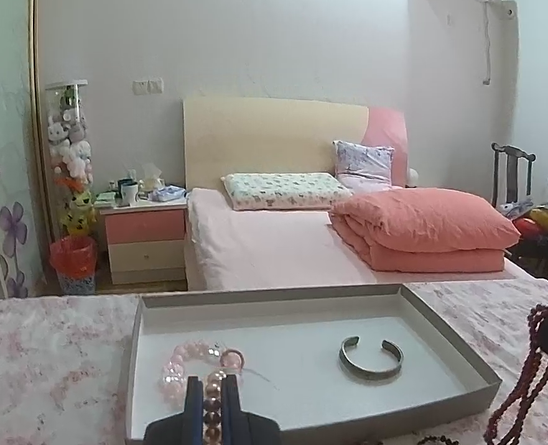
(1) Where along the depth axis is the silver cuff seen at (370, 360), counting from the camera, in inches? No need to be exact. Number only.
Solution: 14
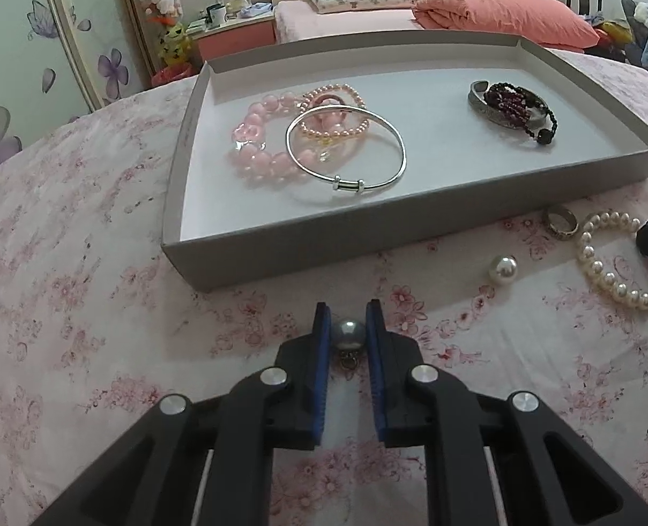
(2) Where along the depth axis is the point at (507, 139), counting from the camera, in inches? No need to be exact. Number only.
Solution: 7
